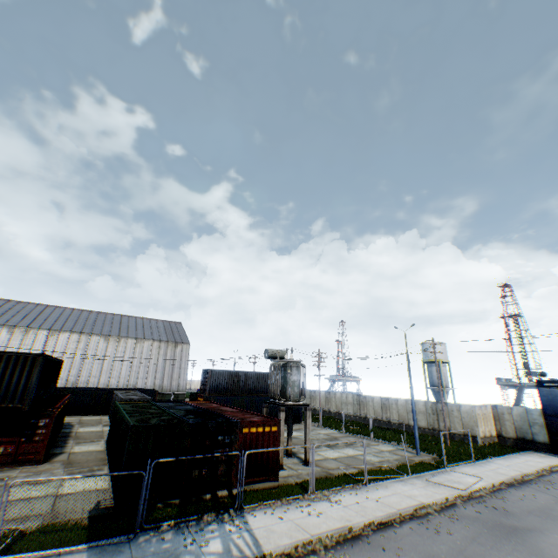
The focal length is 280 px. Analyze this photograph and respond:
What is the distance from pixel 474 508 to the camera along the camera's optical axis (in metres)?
13.2

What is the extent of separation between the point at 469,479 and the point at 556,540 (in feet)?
21.1

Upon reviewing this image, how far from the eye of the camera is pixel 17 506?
435 inches

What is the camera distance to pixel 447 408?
29.5m

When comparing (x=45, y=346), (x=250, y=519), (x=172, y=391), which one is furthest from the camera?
(x=172, y=391)

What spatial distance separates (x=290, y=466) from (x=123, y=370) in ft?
139

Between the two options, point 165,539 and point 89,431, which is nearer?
point 165,539

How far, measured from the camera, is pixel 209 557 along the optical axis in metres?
8.48

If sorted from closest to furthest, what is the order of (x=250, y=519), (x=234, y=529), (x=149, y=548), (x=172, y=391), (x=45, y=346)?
(x=149, y=548), (x=234, y=529), (x=250, y=519), (x=45, y=346), (x=172, y=391)

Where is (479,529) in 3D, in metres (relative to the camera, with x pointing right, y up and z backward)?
(8.12, -10.13, -11.27)

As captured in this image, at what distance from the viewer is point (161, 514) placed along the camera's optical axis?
10828 mm

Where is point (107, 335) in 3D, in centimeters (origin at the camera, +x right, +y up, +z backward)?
(-3091, -1015, -5034)

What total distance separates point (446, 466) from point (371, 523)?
39.8 ft

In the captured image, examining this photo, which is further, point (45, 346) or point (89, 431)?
point (45, 346)

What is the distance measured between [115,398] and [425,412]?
115ft

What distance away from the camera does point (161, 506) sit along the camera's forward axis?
11547 millimetres

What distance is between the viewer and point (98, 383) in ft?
152

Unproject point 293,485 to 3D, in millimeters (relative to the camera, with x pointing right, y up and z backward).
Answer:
(744, -10670, -14438)

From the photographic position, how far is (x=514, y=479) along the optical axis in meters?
17.5

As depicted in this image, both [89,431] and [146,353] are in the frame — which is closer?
[89,431]

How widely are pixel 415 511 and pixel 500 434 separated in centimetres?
2278

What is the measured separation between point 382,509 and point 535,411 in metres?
24.0

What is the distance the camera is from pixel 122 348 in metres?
50.6
